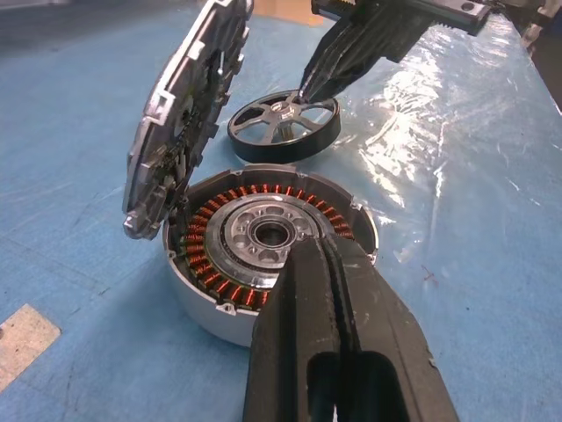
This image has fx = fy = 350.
Give me the depth of the motor housing at (263, 254). Give it in millimetres. -> 150 mm.
From this vantage point, how far off is the spot at pixel (442, 143) (millimetres)? -> 297 mm.
How far are the spot at pixel (498, 138) and the motor housing at (263, 254) from each other (millimetres)? -> 281 mm.
